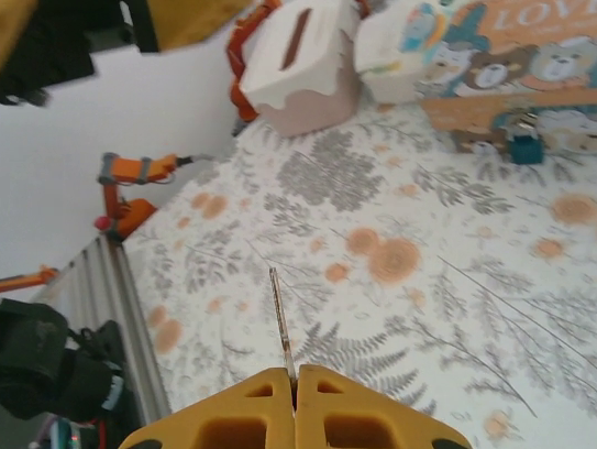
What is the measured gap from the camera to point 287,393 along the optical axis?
0.078 metres

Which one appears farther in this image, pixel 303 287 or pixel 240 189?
pixel 240 189

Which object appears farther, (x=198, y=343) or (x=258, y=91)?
(x=258, y=91)

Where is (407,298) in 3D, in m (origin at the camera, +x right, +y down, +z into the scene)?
(0.089, 0.061, 0.356)

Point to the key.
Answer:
(279, 321)

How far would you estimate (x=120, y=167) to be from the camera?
67.9cm

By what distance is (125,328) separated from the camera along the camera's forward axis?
1.744ft

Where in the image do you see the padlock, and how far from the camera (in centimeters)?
(521, 144), 35.8 centimeters

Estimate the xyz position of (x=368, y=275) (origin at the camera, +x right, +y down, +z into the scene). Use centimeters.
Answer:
(6.3, 4.6, 39.0)

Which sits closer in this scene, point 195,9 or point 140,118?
point 195,9

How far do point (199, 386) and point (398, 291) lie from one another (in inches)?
8.40

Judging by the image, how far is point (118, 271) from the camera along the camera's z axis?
62.0 cm

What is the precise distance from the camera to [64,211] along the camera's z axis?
2.195 feet

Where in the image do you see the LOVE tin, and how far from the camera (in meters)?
(555, 67), 0.319 meters

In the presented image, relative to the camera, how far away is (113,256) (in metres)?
0.649

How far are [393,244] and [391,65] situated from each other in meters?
0.199

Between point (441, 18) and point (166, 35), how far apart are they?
1.263ft

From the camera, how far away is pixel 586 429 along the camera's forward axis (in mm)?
248

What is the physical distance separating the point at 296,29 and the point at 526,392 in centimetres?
49.4

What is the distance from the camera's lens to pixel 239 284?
0.470m
